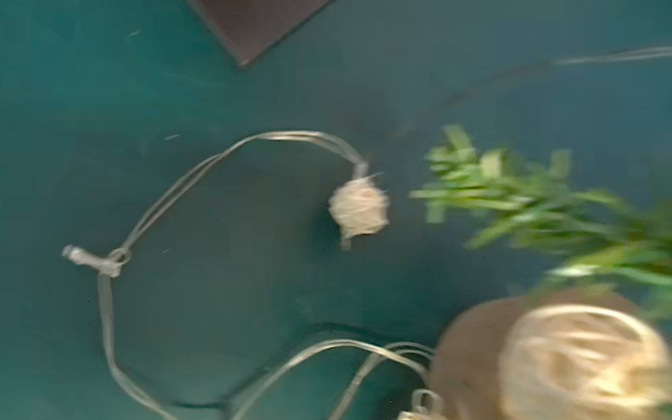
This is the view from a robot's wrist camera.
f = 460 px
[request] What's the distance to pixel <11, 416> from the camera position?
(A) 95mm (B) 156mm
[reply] B
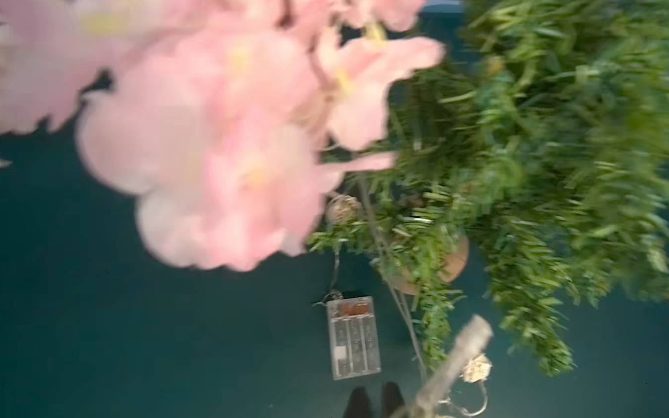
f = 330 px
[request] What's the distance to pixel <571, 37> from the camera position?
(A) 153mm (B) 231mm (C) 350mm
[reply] A
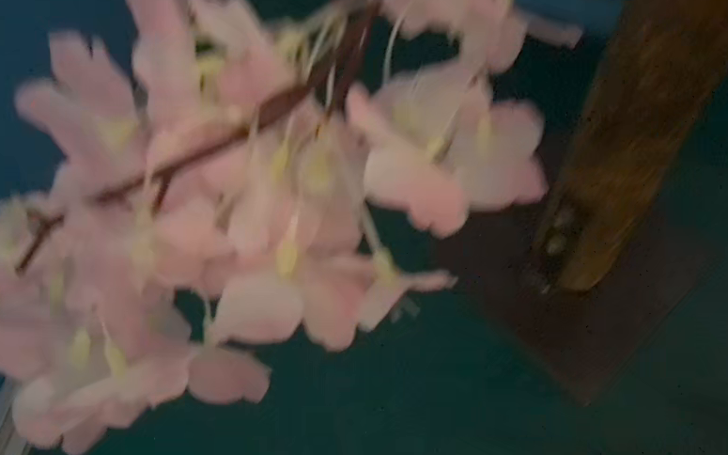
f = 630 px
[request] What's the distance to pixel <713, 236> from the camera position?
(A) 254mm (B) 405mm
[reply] B
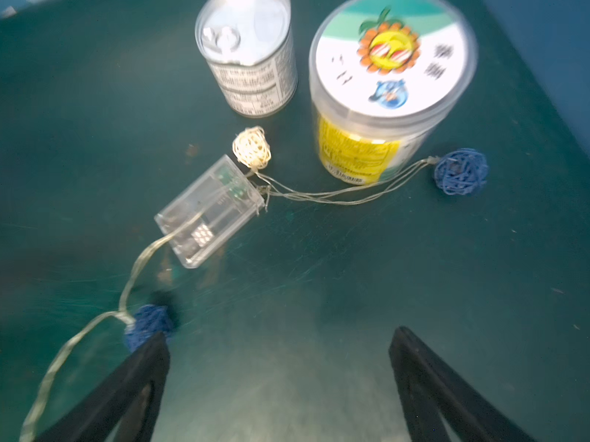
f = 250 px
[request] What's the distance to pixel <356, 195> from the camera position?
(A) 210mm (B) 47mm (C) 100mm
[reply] A
